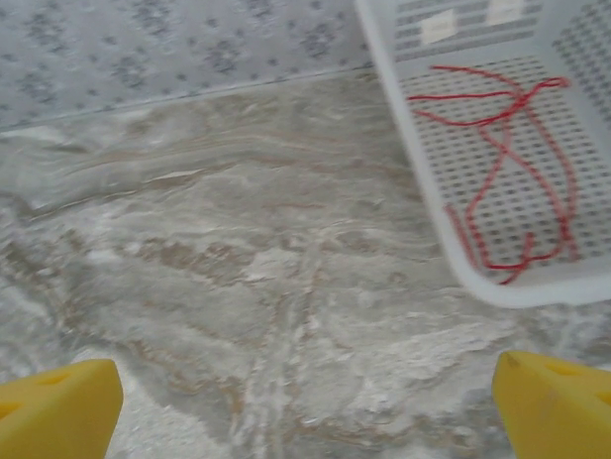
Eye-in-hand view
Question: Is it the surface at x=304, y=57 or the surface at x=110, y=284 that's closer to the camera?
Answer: It's the surface at x=110, y=284.

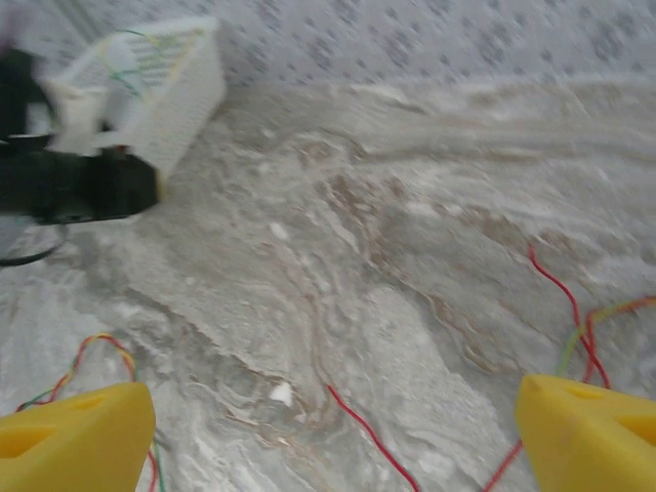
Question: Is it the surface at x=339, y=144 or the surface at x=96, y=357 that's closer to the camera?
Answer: It's the surface at x=96, y=357.

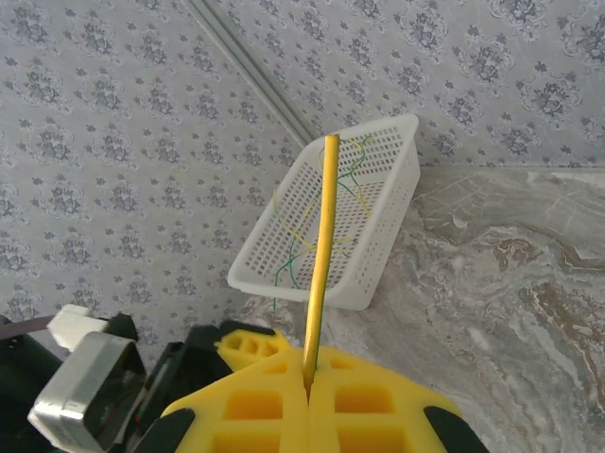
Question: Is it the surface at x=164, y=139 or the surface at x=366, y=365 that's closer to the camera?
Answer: It's the surface at x=366, y=365.

